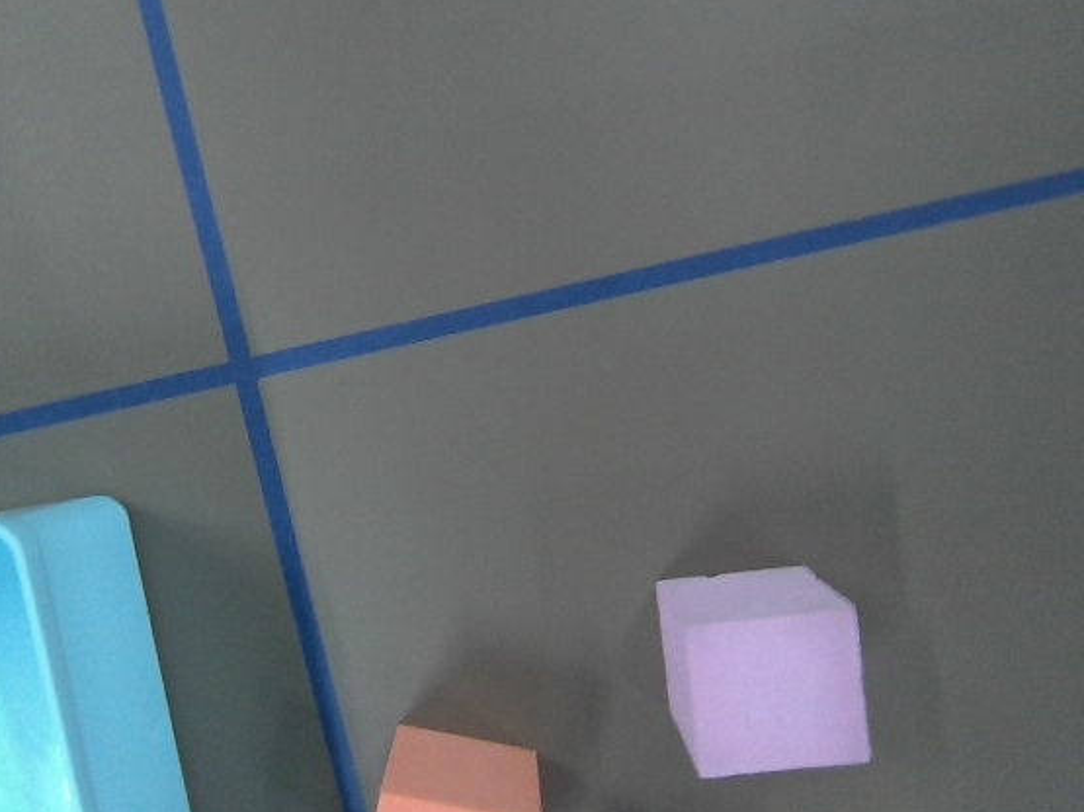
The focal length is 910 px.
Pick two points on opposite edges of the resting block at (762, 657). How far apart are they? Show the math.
Actual size ≈ 8.0 cm
Opposite edges: (753, 572), (774, 770)
Size in pixels = sqrt((774 - 753)^2 + (770 - 572)^2) = 199 px
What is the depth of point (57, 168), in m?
0.398
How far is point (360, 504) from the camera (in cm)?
39.8
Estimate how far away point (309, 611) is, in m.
0.402
